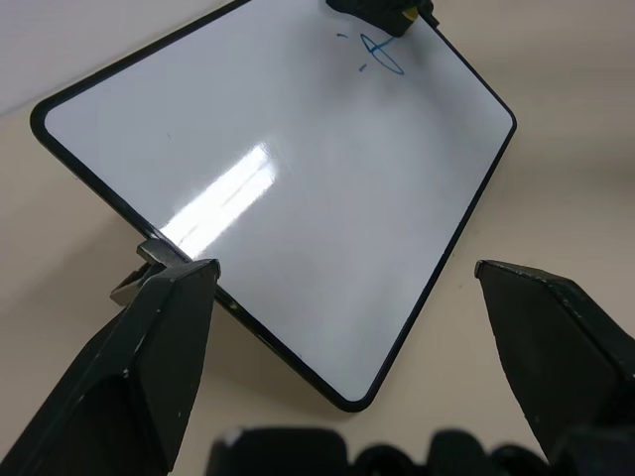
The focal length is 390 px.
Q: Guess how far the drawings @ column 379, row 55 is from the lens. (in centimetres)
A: That's 26.0cm.
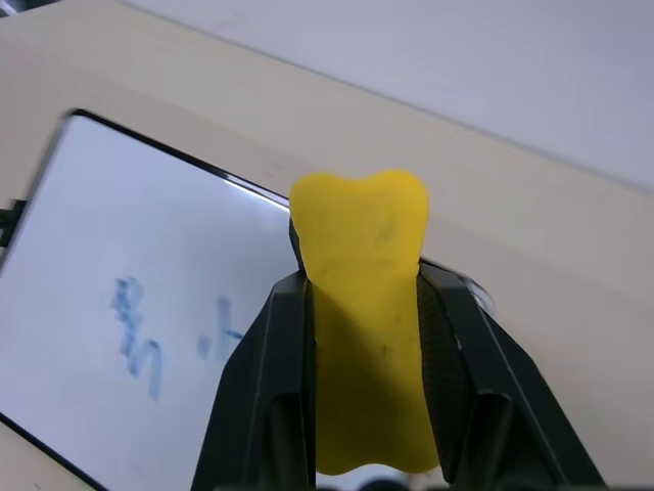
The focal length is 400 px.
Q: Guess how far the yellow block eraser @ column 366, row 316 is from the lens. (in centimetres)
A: That's 8.8cm.
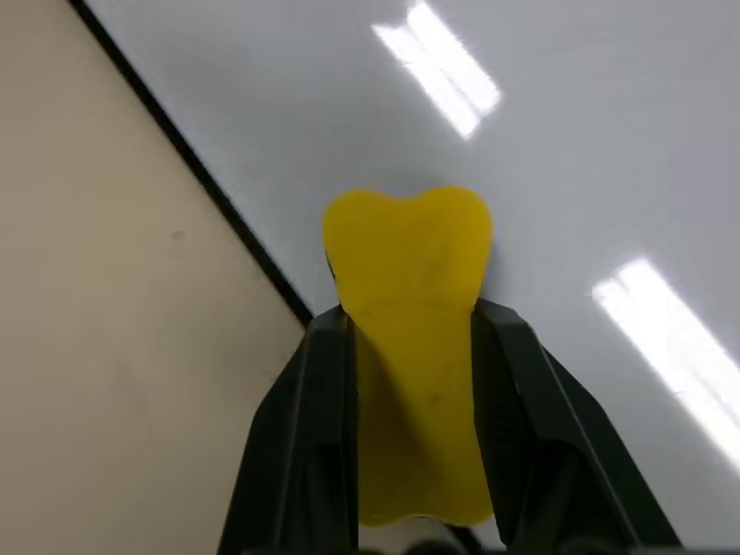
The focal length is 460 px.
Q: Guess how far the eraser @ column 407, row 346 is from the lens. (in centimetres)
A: That's 8.9cm.
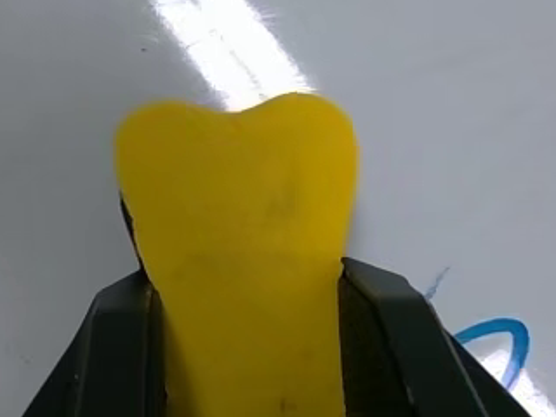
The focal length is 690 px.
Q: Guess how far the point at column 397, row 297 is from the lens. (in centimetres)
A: That's 8.4cm.
